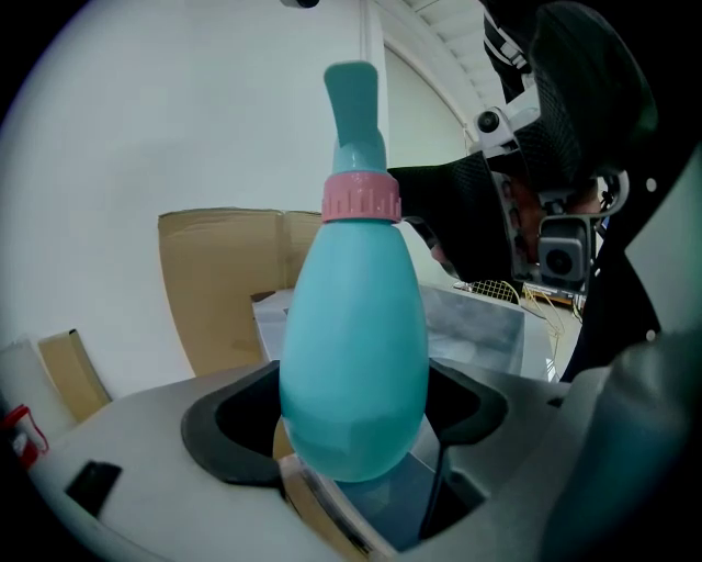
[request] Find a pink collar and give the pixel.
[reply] x=361, y=198
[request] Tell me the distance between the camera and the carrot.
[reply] no carrot in view
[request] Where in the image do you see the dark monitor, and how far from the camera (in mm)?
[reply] not found
